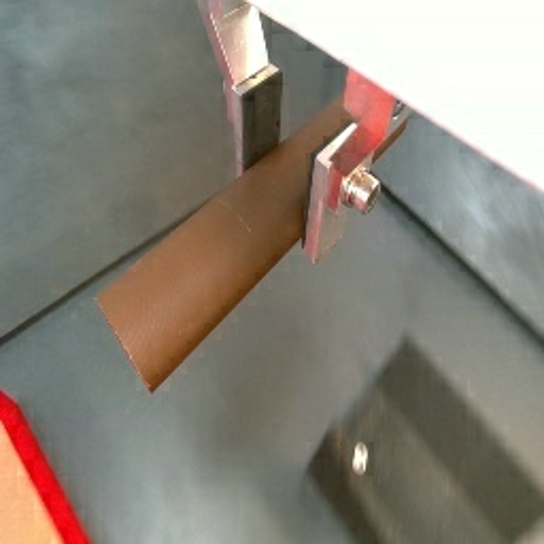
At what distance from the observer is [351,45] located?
7.6 cm

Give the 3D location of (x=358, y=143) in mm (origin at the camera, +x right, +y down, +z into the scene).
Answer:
(32, -34, 116)

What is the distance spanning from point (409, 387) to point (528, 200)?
18.7cm

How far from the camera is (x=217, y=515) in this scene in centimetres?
22.6

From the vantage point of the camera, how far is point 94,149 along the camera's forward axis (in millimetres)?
288

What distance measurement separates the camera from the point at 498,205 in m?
0.320

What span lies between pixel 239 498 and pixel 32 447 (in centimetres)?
14.2

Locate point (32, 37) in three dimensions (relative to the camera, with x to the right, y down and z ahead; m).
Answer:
(-0.183, -0.140, 0.259)

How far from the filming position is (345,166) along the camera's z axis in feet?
0.381

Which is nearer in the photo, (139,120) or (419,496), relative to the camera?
(419,496)

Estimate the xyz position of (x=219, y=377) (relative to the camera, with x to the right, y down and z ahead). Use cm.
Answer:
(-3.7, 6.3, 27.0)

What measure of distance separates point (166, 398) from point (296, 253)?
0.157 m

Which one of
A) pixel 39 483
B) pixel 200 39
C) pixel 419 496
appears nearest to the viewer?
pixel 39 483

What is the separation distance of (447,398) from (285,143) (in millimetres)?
187

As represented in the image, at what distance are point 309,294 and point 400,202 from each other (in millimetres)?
143

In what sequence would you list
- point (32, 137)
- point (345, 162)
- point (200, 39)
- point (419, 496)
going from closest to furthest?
1. point (345, 162)
2. point (419, 496)
3. point (32, 137)
4. point (200, 39)

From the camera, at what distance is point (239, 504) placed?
0.230 meters

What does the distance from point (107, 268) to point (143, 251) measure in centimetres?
3.4

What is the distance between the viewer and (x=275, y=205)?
0.450 feet

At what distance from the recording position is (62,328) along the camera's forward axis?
0.280 metres

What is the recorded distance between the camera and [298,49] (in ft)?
1.261

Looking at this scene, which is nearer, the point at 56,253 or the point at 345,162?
the point at 345,162

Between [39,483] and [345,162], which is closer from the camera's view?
[345,162]
